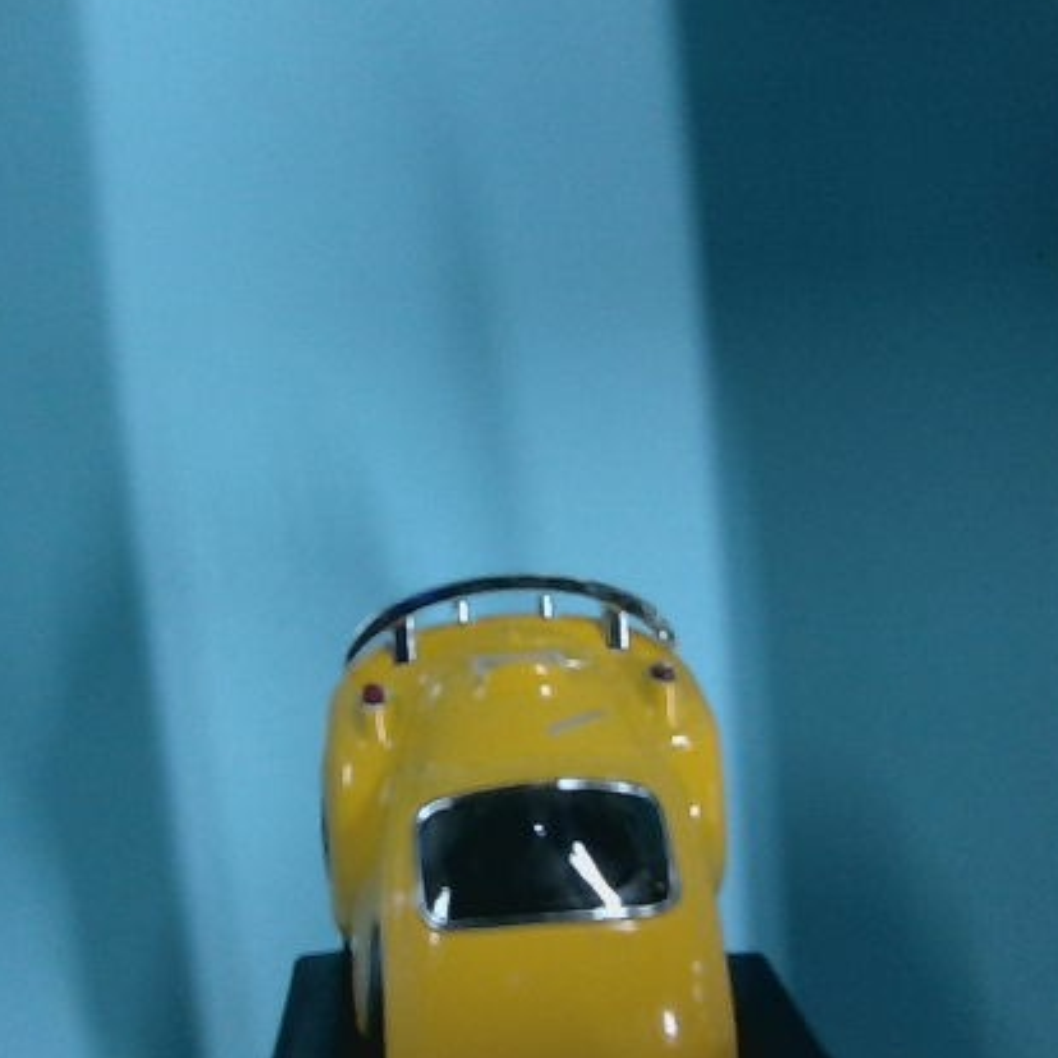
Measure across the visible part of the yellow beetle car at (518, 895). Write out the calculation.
Real size ≈ 4.8 cm
Edges: (333, 905), (716, 886)
Size in pixels = sqrt((716 - 333)^2 + (905 - 886)^2) = 383 px
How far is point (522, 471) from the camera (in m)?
0.205
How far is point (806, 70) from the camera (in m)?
0.197
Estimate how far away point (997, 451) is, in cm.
20.4
